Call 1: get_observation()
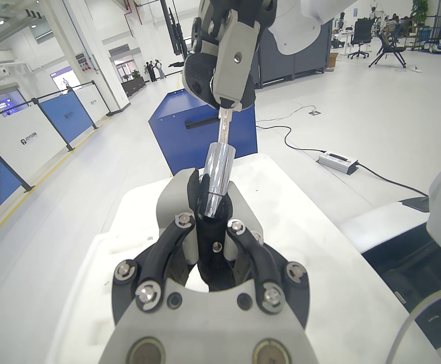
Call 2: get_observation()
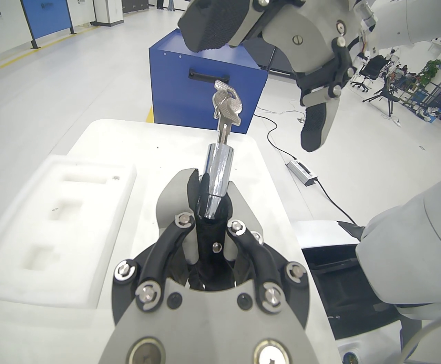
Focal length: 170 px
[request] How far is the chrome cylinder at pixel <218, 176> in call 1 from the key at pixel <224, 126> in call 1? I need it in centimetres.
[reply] 4.2 cm
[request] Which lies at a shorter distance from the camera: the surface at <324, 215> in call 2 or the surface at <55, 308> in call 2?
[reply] the surface at <55, 308> in call 2
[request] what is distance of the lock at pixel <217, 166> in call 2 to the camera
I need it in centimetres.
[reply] 11.0 cm
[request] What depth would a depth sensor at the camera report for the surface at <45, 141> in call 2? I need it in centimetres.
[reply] 124.3 cm
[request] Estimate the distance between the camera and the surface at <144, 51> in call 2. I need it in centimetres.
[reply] 320.3 cm
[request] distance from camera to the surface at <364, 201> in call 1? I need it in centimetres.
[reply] 104.7 cm
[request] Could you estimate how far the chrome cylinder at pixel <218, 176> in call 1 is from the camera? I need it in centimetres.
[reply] 10.7 cm
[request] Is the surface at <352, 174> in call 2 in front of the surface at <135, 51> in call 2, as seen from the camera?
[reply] yes
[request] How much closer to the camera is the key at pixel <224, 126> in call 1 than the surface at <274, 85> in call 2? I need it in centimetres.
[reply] 311.4 cm
